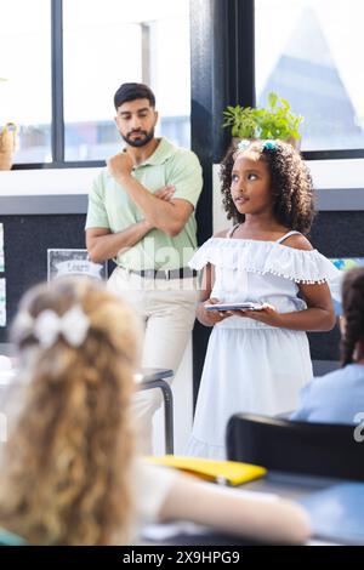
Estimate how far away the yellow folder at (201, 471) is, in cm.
181.2
